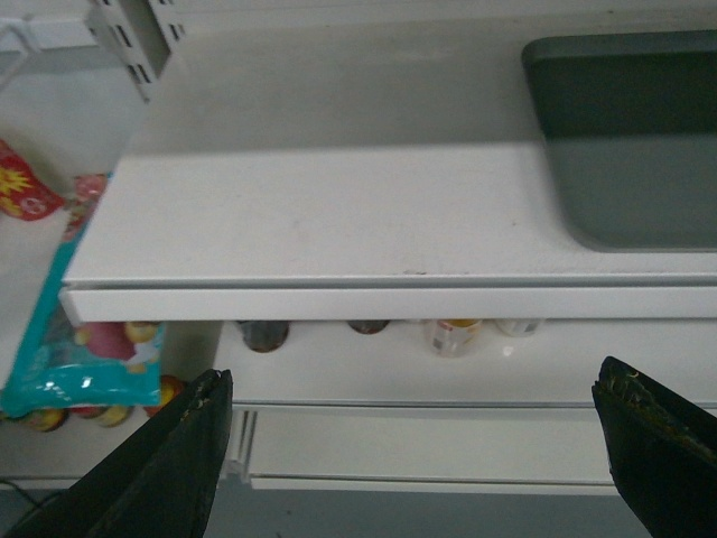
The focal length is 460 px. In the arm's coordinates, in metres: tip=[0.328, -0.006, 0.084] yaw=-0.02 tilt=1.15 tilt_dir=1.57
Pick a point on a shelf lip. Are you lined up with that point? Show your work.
Shelf lip: at (336, 304)
Where the gripper would land if lowered vertically: (406, 505)
Offset right in the picture: about -0.040 m
Offset up in the picture: about 0.126 m
Picture right, in the arm's axes = (cos(yaw), sin(yaw)) = (cos(-0.02), sin(-0.02)) = (1.000, -0.020)
Picture up, in the arm's axes = (-sin(yaw), cos(yaw)) = (0.020, 1.000)
Move = offset right * picture right + offset up * picture up = -0.040 * (1.000, -0.020) + 0.126 * (0.020, 1.000) = (-0.037, 0.127) m
Goal = tip + move = (0.328, -0.006) + (-0.037, 0.127) = (0.291, 0.121) m
Length of the move = sqrt((-0.037)^2 + 0.127^2) = 0.132 m
Lined up (within 0.02 m)? 0.132 >= 0.02, so no
